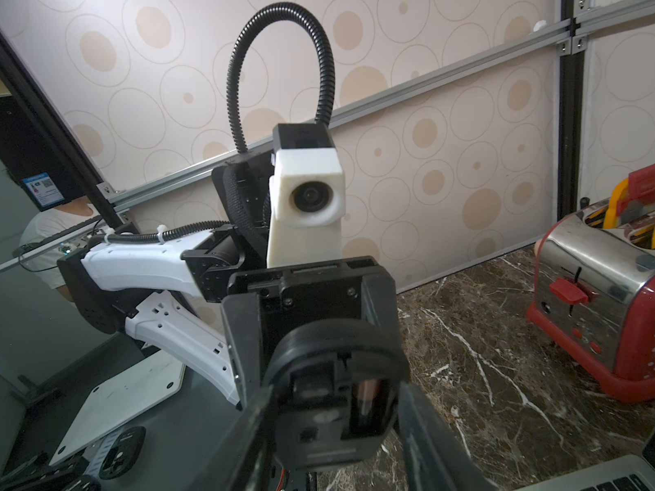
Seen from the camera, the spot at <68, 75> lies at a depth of 521 mm.
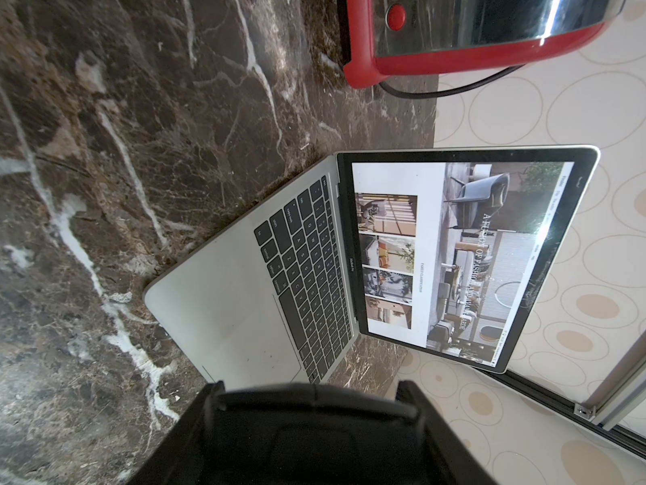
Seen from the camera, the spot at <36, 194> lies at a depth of 123 mm.
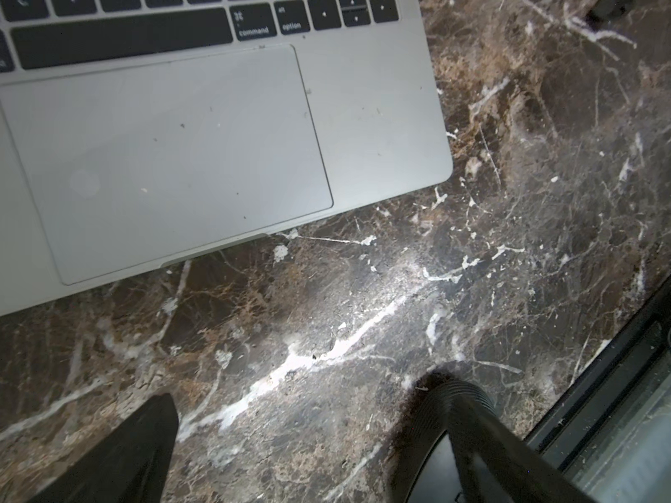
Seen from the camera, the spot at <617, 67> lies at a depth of 253 mm.
